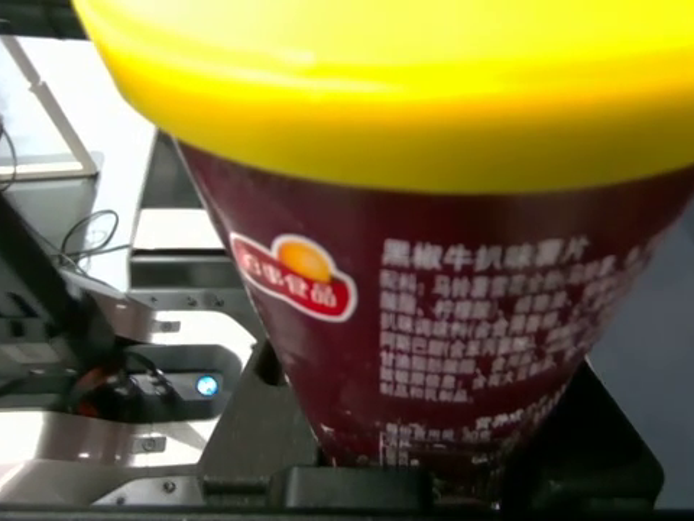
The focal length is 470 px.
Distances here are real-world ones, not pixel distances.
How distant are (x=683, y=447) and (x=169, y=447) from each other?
13.93 inches

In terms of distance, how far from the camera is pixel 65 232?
1492mm

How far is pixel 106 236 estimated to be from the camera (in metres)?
1.49

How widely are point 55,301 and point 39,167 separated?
1611mm

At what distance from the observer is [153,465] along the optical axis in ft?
1.23

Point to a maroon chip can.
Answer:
(448, 362)

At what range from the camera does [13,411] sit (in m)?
0.36

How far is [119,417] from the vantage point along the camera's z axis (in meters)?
0.40

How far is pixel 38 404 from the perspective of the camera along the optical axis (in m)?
0.36

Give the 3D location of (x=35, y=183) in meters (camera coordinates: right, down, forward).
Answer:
(-1.059, -0.263, 1.618)

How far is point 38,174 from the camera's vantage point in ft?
5.32

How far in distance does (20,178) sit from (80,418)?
62.86 inches

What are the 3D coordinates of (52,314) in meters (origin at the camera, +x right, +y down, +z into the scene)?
(-0.189, 0.035, 0.306)

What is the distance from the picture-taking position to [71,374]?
0.36 m
